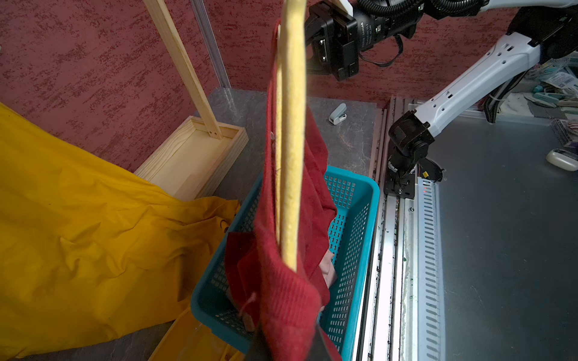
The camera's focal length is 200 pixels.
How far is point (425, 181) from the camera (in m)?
0.545
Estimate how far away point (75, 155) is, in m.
0.410
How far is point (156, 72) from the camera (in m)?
0.656
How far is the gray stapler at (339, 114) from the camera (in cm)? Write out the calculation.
Actual span ~ 7.2 cm
Edge pixels: (331, 123), (346, 107)
Span in pixels = sqrt((346 - 331)**2 + (123 - 107)**2) = 22 px
Distance from the camera = focal length * actual span / span in pixels = 200 * 7.2 / 22 = 65.5 cm
